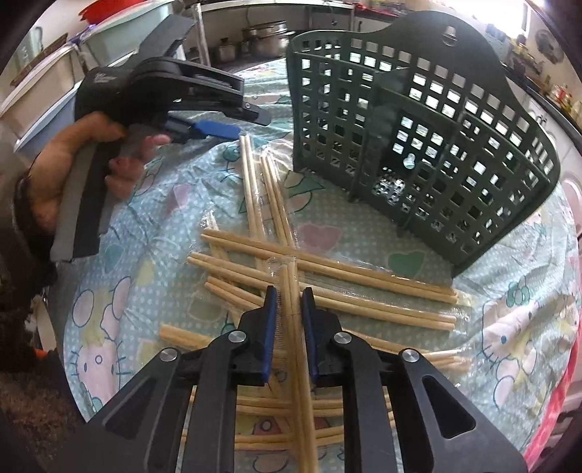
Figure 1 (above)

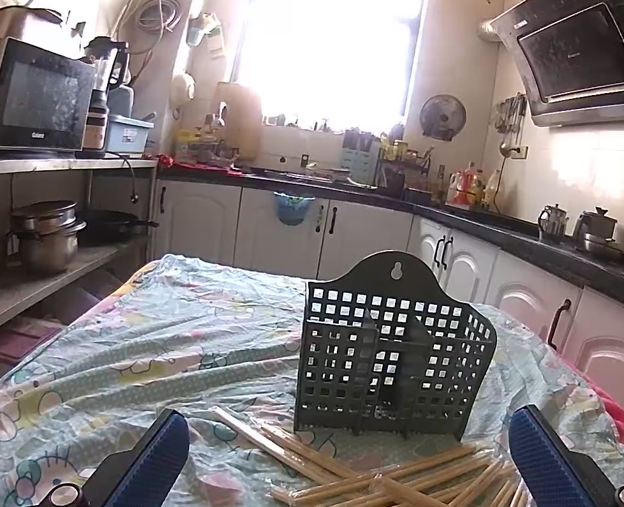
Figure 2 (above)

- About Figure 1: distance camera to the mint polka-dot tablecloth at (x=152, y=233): 170 mm.
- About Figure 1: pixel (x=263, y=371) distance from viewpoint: 65 mm.
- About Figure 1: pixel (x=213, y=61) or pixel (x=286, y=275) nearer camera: Pixel (x=286, y=275).
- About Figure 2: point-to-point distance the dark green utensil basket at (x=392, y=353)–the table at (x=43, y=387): 338 mm.
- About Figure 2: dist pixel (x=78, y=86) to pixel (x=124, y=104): 757 mm.
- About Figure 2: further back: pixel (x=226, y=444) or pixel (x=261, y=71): Pixel (x=261, y=71).
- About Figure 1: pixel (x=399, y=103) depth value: 105 mm.
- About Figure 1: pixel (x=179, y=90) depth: 107 mm.
